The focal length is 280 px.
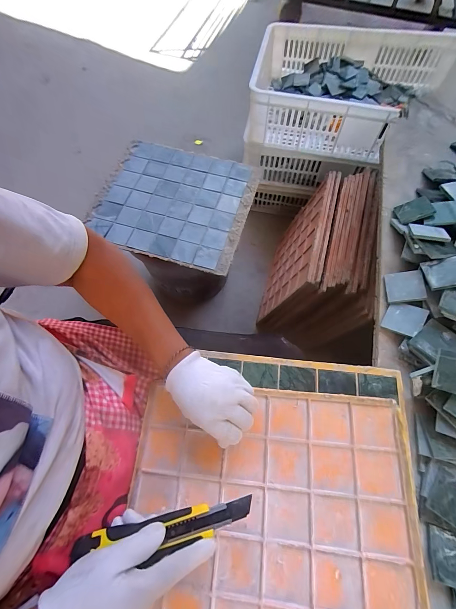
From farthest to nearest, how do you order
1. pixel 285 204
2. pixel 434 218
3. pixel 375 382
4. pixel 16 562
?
1. pixel 285 204
2. pixel 434 218
3. pixel 375 382
4. pixel 16 562

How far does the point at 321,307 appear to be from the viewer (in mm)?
710

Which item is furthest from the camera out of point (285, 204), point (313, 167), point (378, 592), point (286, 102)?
point (285, 204)

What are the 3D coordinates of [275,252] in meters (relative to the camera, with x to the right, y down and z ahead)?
(0.173, -0.186, 1.002)

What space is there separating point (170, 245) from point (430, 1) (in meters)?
1.832

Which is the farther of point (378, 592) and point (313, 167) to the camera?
point (313, 167)

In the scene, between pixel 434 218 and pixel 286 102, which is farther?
pixel 286 102

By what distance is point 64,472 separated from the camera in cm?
26.9

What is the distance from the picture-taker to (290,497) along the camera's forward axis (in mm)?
324

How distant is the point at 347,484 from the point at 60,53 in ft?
5.804

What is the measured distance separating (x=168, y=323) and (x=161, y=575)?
24.5 cm

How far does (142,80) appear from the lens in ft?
3.910

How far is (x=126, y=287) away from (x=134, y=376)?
13.0cm

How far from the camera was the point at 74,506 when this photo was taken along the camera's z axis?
0.279 metres

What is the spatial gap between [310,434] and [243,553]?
0.149 m

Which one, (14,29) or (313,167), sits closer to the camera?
(313,167)

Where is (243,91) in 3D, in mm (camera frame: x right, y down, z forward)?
(56, -800, 1043)

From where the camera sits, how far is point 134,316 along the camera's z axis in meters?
0.344

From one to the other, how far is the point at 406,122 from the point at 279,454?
2.231 feet

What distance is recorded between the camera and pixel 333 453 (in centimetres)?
34.0

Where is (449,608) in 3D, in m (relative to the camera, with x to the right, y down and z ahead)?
(0.231, 0.317, 0.289)

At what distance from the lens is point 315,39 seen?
0.776 m

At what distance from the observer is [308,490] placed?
325 mm
